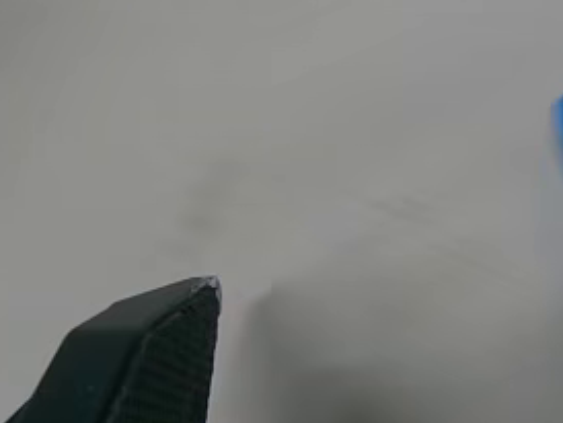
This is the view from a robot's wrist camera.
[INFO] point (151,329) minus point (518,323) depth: -2.7 centimeters
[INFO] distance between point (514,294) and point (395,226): 2.0 centimeters
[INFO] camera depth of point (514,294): 10.8 centimeters
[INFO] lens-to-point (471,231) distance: 11.4 centimeters
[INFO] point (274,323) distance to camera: 11.3 centimeters
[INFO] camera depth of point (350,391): 10.6 centimeters
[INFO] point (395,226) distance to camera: 11.7 centimeters
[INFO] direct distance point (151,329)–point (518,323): 5.2 centimeters
